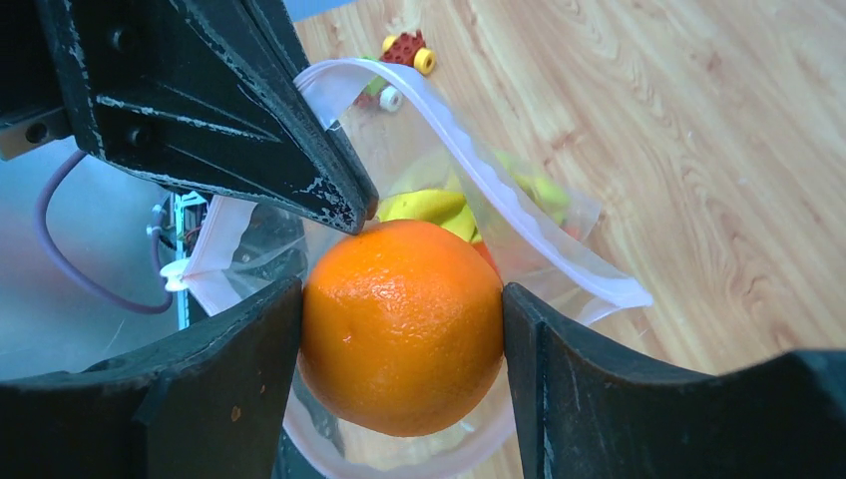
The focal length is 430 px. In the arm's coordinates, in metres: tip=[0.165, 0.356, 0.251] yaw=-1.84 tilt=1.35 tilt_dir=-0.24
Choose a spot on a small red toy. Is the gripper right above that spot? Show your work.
Small red toy: at (407, 50)
Going straight down, the gripper lands at: (401, 288)
Error right in the image ≈ -0.035 m
Error up in the image ≈ 0.357 m
Image right, in the arm's axes = (cos(yaw), sin(yaw)) = (cos(-1.84), sin(-1.84)) = (-0.266, -0.964)
Image up, in the arm's axes = (-sin(yaw), cos(yaw)) = (0.964, -0.266)
Move = error right × image right + error up × image up = -0.035 × (-0.266, -0.964) + 0.357 × (0.964, -0.266) = (0.353, -0.061) m
Goal = tip + move = (0.165, 0.356) + (0.353, -0.061) = (0.518, 0.295) m
Distance to move = √(0.353² + (-0.061)²) = 0.358 m
Lined up (within 0.02 m)? 0.358 ≥ 0.02, so no
